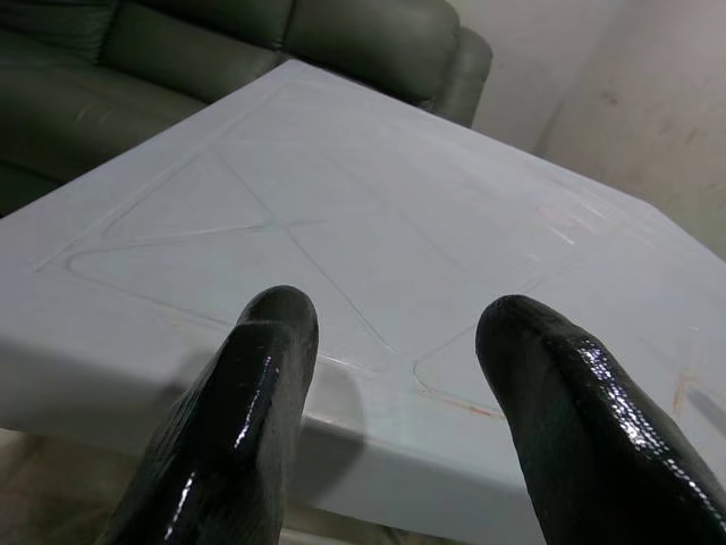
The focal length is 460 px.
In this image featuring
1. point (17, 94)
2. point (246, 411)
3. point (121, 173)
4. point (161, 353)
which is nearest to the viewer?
point (246, 411)

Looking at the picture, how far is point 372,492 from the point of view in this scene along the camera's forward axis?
0.560 feet

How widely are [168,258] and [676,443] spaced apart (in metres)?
0.19

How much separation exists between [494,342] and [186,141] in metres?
0.29

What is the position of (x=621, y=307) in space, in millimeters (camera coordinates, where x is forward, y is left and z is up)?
(370, -211, -27)

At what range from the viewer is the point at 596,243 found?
0.51 m

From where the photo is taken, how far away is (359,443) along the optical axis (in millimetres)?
161

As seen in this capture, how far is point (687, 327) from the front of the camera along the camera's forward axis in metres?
0.39

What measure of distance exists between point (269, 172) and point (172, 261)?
0.491 feet

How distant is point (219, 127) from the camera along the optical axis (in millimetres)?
369

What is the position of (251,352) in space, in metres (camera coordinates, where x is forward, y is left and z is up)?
(0.071, 0.017, -0.012)

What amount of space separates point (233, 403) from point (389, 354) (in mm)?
144

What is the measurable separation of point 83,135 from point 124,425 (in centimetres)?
96.3

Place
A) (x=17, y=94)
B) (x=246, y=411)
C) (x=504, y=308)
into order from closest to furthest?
(x=246, y=411)
(x=504, y=308)
(x=17, y=94)

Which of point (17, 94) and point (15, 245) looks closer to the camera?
point (15, 245)

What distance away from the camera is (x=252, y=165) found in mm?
325

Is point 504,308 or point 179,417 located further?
point 504,308

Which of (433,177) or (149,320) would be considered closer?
(149,320)

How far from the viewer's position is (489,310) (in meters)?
0.10

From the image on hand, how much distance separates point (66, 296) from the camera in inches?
6.09

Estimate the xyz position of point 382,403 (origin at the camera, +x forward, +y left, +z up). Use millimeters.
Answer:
(175, -7, -50)

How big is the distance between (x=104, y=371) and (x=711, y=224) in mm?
1143

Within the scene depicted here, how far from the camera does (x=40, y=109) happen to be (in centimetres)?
89.9
